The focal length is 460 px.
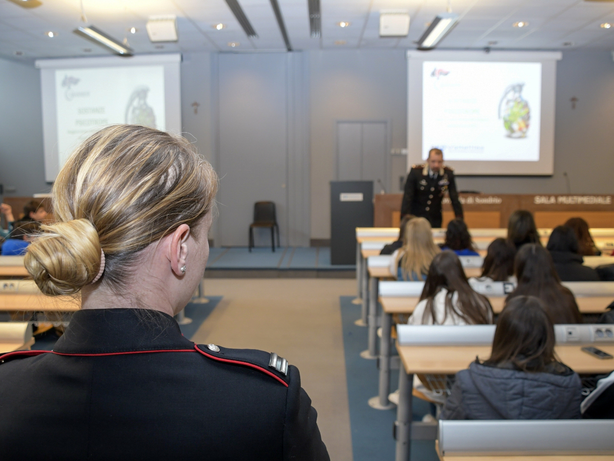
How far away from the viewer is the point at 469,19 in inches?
244

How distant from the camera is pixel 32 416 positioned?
0.53m

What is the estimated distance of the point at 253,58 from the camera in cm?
783

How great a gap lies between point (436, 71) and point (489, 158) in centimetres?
170

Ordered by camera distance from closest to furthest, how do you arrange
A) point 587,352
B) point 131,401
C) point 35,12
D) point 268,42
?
1. point 131,401
2. point 587,352
3. point 35,12
4. point 268,42

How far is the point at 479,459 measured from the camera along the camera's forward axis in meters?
1.22

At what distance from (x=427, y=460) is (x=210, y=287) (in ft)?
13.3

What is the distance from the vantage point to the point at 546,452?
1232mm

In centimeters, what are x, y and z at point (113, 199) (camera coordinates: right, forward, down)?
(-22, 54, -4)

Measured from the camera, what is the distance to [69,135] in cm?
827

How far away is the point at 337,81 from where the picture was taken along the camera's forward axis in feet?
25.6

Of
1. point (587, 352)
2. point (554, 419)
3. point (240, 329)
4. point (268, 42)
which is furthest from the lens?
point (268, 42)

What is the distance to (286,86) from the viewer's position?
7.88m

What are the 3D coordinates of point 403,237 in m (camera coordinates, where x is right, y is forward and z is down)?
(0.76, 3.65, 0.05)

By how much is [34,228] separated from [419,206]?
4.42 m

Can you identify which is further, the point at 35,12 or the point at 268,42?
the point at 268,42

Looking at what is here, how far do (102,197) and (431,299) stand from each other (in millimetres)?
1962

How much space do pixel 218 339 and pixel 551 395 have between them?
114 inches

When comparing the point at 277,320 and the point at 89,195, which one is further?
the point at 277,320

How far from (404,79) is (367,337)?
5228mm

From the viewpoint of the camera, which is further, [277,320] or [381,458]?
[277,320]

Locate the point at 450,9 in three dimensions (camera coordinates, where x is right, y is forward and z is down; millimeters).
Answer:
(1752, 5657, -2703)

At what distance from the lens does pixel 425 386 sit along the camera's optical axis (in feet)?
7.34
